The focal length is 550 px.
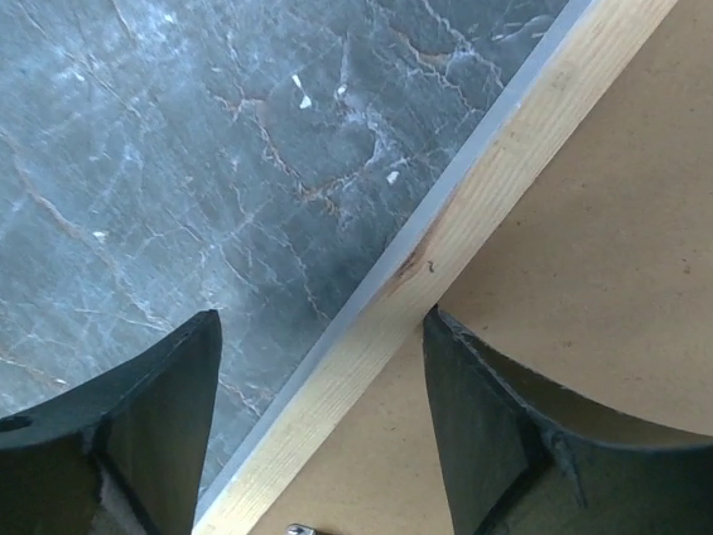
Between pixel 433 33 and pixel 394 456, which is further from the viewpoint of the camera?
pixel 394 456

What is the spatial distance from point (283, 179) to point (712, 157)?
0.11 m

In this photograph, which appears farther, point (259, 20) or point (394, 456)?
point (394, 456)

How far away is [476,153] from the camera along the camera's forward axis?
0.458 ft

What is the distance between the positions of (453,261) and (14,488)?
0.384ft

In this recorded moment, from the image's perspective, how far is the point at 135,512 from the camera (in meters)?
0.08

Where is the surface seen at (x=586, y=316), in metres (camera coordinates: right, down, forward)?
(0.063, 0.013, 0.153)

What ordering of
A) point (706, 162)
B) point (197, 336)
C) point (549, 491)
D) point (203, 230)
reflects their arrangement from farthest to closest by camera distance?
point (203, 230) → point (706, 162) → point (197, 336) → point (549, 491)

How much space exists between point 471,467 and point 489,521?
0.037 feet

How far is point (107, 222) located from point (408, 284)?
0.09m

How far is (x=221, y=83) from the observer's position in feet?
0.48

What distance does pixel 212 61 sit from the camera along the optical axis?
0.14 m

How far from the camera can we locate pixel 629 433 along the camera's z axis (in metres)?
0.07

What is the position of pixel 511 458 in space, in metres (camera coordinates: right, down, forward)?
(0.022, 0.027, 0.080)

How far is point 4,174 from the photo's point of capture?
15.7 centimetres

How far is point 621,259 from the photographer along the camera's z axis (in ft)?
0.48

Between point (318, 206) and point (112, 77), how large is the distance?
0.07 meters

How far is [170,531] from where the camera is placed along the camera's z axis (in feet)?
0.32

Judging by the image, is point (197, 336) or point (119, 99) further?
point (119, 99)

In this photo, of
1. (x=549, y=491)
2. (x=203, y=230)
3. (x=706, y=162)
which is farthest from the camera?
(x=203, y=230)

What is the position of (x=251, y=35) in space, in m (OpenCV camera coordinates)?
(-0.028, -0.061, 0.142)

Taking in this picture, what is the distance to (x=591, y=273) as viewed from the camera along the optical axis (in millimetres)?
149

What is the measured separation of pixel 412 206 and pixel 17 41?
0.391ft
